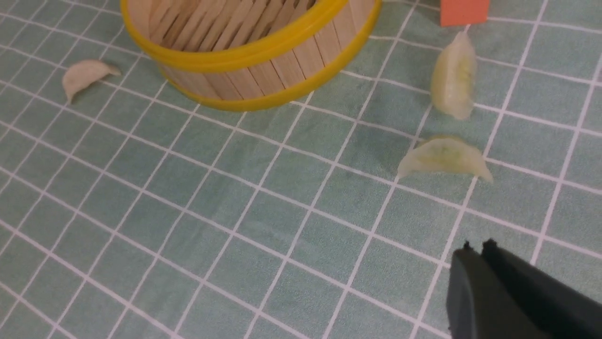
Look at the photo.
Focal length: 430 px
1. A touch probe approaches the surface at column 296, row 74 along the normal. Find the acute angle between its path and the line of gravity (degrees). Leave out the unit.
89
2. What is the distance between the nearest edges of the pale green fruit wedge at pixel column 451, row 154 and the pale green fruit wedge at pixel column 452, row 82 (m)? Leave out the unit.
0.031
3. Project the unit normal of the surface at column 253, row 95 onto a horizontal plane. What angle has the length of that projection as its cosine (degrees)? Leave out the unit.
3
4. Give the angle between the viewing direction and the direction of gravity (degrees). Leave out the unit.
31
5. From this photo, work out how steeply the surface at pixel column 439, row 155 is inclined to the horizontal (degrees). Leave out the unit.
65
